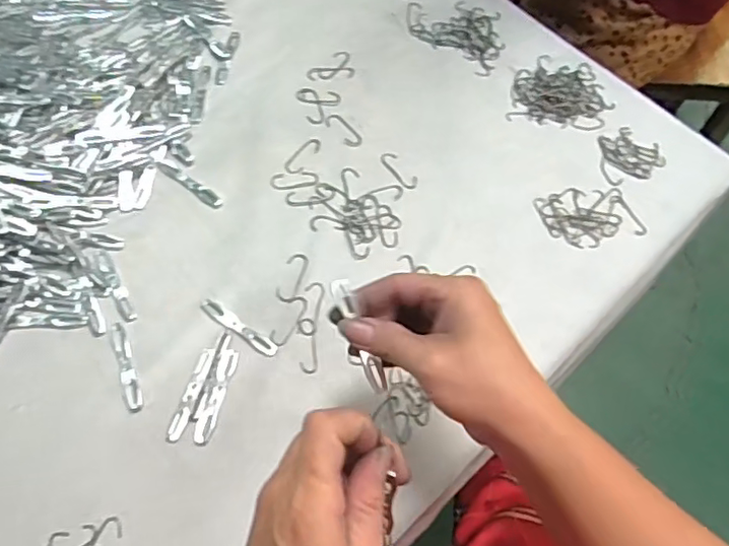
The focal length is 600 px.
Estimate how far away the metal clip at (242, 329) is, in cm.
45.0
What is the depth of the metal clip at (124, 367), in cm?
42.9
